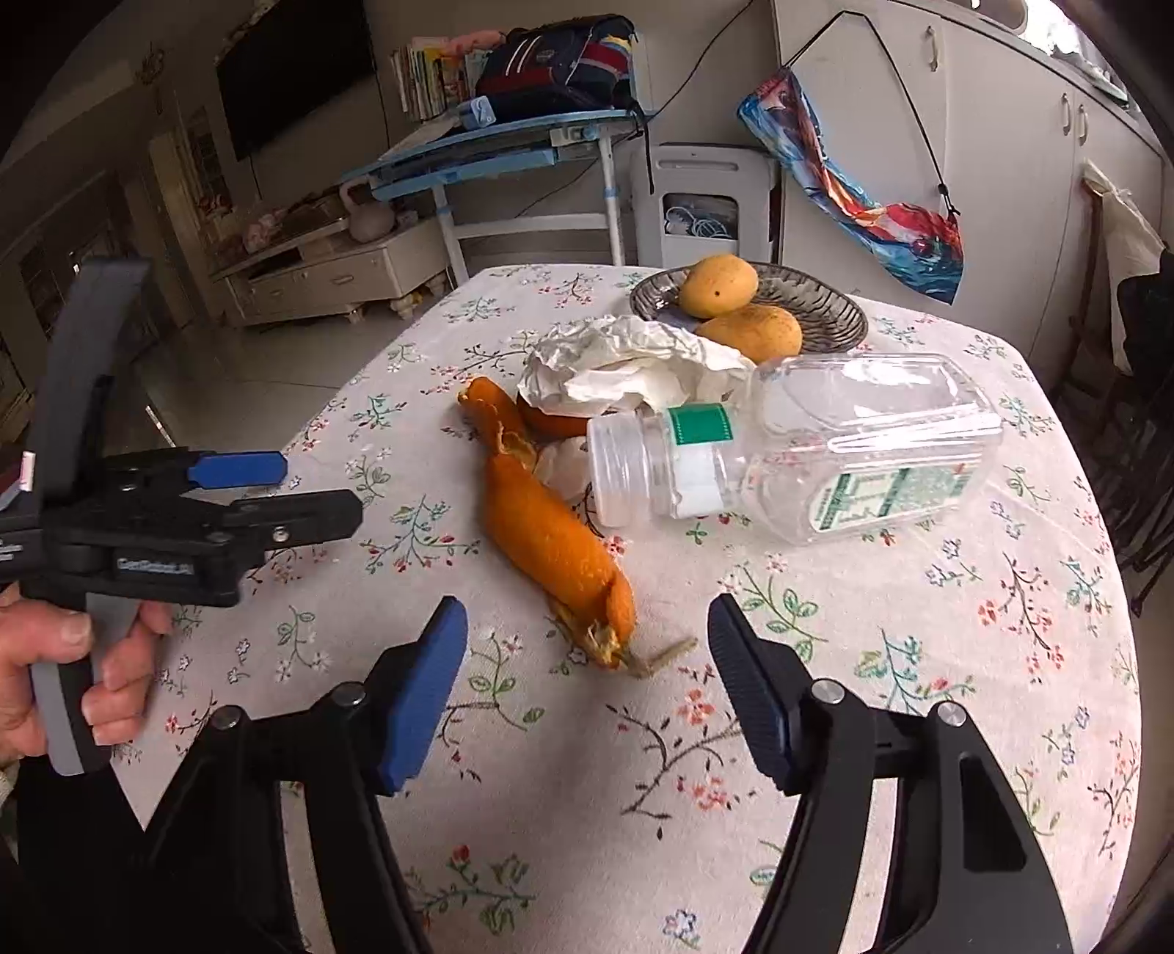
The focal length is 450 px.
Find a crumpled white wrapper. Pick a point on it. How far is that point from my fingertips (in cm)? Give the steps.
Where the fingertips would meet: at (590, 616), depth ≈ 12.9 cm
Crumpled white wrapper: at (630, 362), depth ≈ 15.3 cm
Forward = object depth - fingertip depth = 15.3 - 12.9 = 2.4 cm
Right of the fingertips ≈ 1.4 cm
Down from the fingertips ≈ -8.2 cm
Straight-line distance = sqrt(forward^2 + right^2 + down^2) = sqrt(2.4^2 + 1.4^2 + (-8.2)^2) = 8.7 cm
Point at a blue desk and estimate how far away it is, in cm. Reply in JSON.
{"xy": [513, 147], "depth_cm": 81.0}
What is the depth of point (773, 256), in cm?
99.5
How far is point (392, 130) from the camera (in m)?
1.184
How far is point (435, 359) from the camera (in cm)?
27.2
